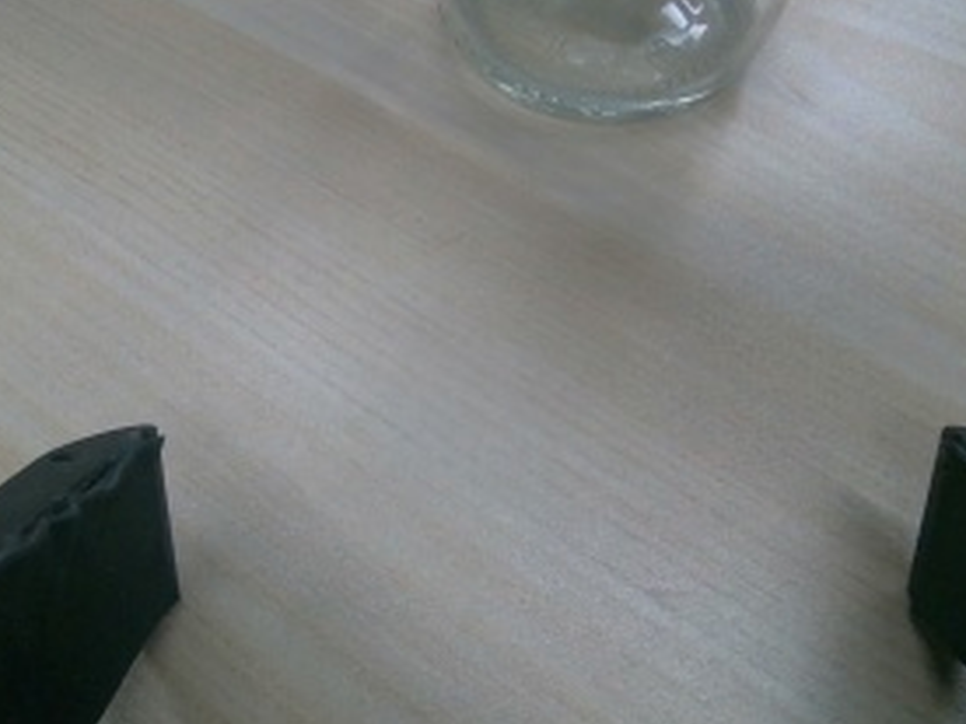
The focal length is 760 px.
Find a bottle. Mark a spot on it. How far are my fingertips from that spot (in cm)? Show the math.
Where the fingertips would meet: pixel (528, 439), depth ≈ 11.2 cm
Bottle: pixel (600, 47), depth ≈ 14.2 cm
Forward = object depth - fingertip depth = 14.2 - 11.2 = 3.0 cm
Right of the fingertips ≈ 1.6 cm
Down from the fingertips ≈ -7.2 cm
Total distance = √(forward² + right² + down²) = √(3.0² + 1.6² + (-7.2)²) = 8.0 cm
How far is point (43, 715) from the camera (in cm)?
6.2
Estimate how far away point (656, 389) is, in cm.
11.2
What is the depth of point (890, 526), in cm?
10.2
